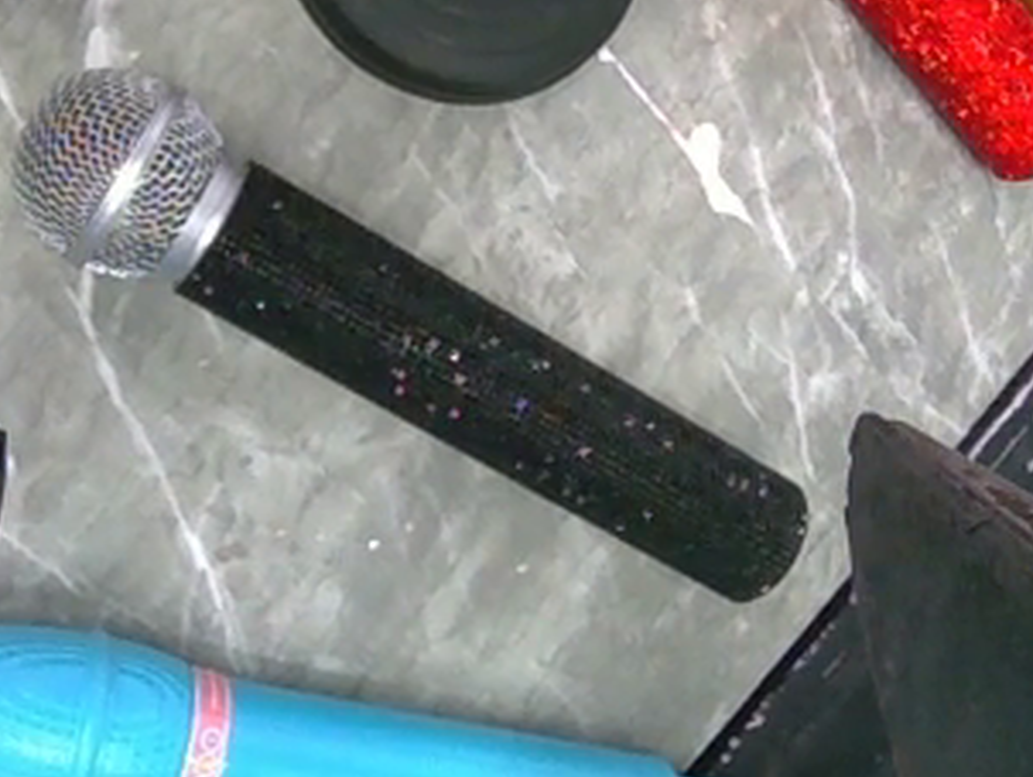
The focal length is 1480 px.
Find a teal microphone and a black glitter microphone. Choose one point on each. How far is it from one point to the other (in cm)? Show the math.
Teal microphone: at (104, 734), depth ≈ 34.1 cm
Black glitter microphone: at (145, 196), depth ≈ 34.6 cm
Difference in the image plane ≈ 12.5 cm
Depth difference = 34.6 - 34.1 = 0.5 cm
Straight-line distance = √(difference in the image plane² + depth difference²) = √(12.5² + 0.5²) = 12.5 cm
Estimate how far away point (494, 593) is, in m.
0.42
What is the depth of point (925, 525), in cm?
12.3
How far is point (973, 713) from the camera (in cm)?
11.1
